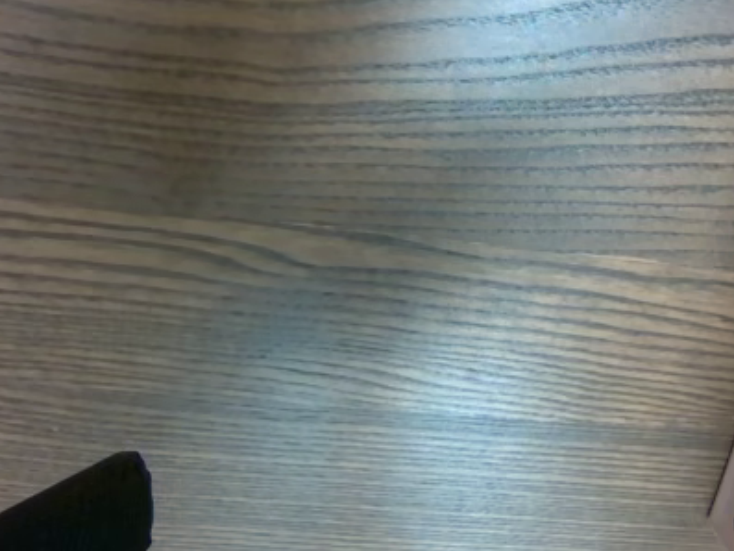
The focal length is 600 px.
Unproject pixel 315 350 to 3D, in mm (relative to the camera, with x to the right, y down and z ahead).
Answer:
(-18, 28, 227)

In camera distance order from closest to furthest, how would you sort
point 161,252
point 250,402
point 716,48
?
point 716,48 < point 161,252 < point 250,402

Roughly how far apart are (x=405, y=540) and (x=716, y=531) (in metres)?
0.140

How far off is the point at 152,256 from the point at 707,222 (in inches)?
7.61

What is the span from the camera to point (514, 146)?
0.193 meters

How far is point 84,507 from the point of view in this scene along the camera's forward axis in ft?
0.273

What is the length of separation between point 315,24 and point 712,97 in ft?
0.423

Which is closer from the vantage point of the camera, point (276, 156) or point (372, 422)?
point (276, 156)

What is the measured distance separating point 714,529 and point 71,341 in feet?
0.917

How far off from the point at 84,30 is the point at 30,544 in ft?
0.523

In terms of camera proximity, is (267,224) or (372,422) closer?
(267,224)

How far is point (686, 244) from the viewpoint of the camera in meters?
0.203

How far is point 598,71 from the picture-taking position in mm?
182

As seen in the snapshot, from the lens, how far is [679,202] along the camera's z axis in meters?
0.197

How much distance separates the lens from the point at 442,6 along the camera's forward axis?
17.8cm

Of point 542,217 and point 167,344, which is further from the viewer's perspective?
point 167,344

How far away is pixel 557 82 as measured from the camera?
7.25 inches

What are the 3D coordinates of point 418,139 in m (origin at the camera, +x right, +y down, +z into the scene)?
(0.017, -0.044, 0.194)

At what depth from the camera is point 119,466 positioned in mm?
93

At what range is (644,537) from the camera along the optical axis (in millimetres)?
258

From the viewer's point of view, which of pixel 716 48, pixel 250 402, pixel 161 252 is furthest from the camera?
pixel 250 402

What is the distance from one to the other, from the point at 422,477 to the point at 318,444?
0.045m

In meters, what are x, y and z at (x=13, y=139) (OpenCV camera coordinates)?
(-0.108, -0.042, 0.202)
